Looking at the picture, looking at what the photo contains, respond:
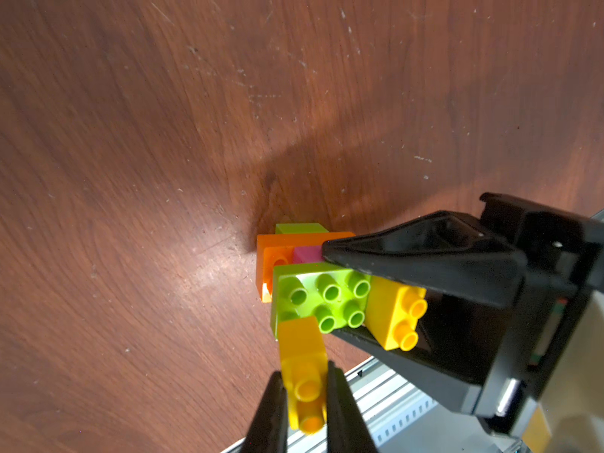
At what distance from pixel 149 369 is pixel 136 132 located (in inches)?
6.09

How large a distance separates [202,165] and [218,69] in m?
0.047

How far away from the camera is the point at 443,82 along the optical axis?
17.6 cm

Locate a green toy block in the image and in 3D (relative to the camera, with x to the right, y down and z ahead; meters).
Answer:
[315, 293], at (0.007, 0.032, 0.126)

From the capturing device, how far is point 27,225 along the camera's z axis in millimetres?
132

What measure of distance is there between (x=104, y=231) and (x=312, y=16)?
158 millimetres

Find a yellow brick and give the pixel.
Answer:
(301, 349)

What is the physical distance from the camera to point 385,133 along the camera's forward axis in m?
0.176

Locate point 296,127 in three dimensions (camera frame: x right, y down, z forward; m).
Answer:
(-0.003, -0.056, 0.155)

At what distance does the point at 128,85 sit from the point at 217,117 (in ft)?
0.133

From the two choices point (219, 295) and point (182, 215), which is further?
point (219, 295)

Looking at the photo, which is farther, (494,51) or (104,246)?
(494,51)

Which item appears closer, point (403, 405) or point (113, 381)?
point (113, 381)

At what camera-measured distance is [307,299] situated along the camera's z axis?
12.3cm

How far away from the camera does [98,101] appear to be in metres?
0.124

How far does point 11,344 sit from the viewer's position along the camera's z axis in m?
0.150

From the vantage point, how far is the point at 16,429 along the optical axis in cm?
16.9

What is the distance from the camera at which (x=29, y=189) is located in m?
0.127

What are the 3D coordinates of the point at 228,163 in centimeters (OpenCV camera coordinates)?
(-4.3, -3.4, 15.1)
